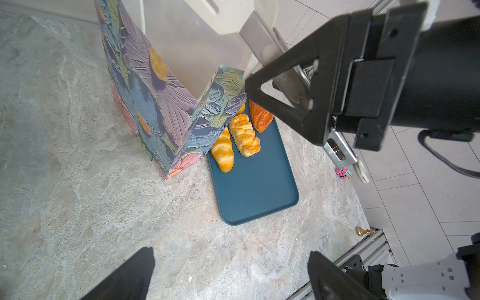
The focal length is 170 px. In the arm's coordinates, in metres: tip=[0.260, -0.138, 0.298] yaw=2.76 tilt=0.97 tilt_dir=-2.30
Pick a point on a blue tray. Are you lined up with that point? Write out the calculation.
Blue tray: pixel (255, 191)
Spot straight below the gripper: (164, 245)
Error right in the image ≈ 0.218 m
Error up in the image ≈ 0.122 m
Image right, in the arm's axes = (cos(yaw), sin(yaw)) = (cos(2.76), sin(2.76)) = (-0.928, 0.372)
Image up, in the arm's axes = (-sin(yaw), cos(yaw)) = (-0.372, -0.928)
Move = error right × image right + error up × image up = 0.218 × (-0.928, 0.372) + 0.122 × (-0.372, -0.928) = (-0.248, -0.032) m
New position = tip + move = (0.260, -0.138) + (-0.248, -0.032) = (0.012, -0.170) m
Length of the move = √((-0.248)² + (-0.032)²) = 0.250 m
Lined up (within 0.02 m)? 0.250 ≥ 0.02, so no
